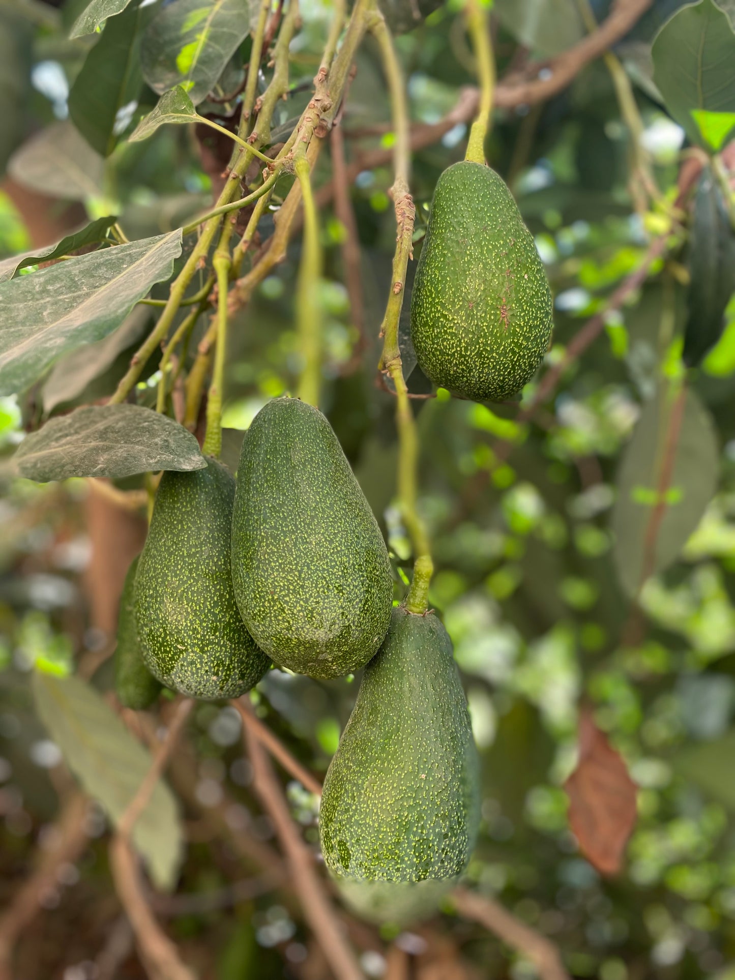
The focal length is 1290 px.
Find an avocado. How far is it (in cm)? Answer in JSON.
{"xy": [402, 778], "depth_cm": 48.1}
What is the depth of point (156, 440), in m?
0.504
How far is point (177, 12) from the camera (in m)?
0.649
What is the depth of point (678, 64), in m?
0.651
